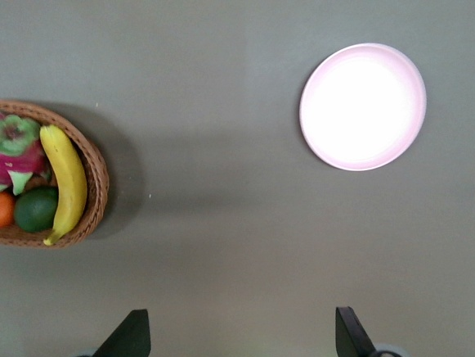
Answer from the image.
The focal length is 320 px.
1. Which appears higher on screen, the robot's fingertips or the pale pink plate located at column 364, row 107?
The pale pink plate located at column 364, row 107.
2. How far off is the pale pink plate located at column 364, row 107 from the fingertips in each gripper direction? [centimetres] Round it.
Right 18 cm, up 16 cm, forward 37 cm.
